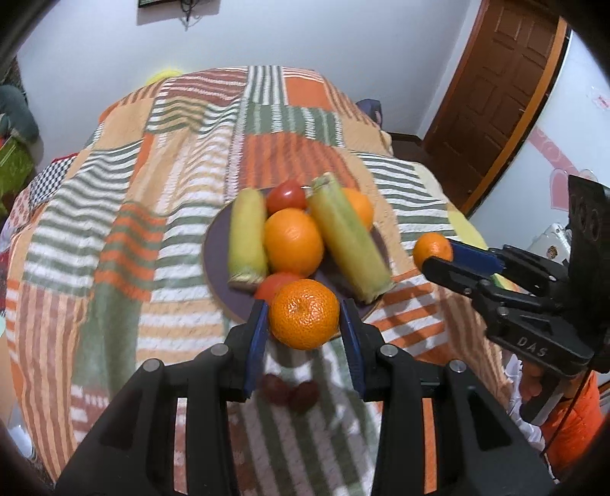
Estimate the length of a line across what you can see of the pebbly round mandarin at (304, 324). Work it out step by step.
Physical size ≈ 3.6 cm
Edges: (304, 279), (304, 350)
Apparent size = 350 − 279 = 71 px
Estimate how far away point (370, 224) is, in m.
0.240
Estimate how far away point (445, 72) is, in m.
1.356
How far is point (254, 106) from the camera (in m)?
0.414
